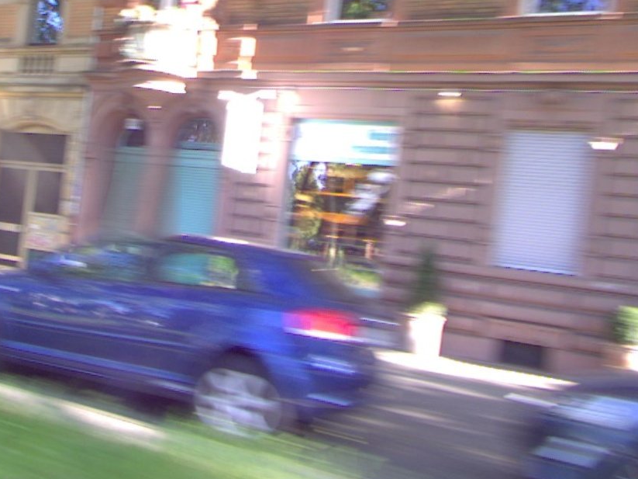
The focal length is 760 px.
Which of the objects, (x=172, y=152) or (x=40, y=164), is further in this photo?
(x=40, y=164)

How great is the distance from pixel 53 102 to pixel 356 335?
13003mm

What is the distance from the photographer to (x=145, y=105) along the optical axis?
15.3 metres

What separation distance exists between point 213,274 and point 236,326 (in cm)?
46

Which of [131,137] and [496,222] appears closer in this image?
[496,222]

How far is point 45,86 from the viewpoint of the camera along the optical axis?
53.0ft

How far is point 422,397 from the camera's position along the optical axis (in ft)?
29.0

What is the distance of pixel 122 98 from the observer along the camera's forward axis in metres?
15.3

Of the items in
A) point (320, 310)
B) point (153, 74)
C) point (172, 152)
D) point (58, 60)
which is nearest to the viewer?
point (320, 310)

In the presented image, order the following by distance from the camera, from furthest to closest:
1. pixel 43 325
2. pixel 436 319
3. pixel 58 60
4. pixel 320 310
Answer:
pixel 58 60 > pixel 436 319 > pixel 43 325 > pixel 320 310

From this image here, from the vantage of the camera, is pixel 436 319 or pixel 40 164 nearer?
pixel 436 319

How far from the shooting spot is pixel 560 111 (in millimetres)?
12540

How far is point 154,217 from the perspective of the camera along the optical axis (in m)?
15.2

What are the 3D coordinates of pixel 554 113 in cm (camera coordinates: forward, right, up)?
(1256, 352, 184)

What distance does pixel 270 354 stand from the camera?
16.9ft

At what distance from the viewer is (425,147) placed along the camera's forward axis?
1325 centimetres

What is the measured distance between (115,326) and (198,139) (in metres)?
10.3

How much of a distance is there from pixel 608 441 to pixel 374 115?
9.75 metres

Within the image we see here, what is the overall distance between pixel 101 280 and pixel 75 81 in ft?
37.8

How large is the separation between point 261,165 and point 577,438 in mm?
10388

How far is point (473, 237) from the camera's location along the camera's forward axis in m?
12.9

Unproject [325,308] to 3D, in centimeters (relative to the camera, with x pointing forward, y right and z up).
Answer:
(527, 3, -45)

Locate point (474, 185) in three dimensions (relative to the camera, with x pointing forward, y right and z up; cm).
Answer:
(1294, 242, 83)
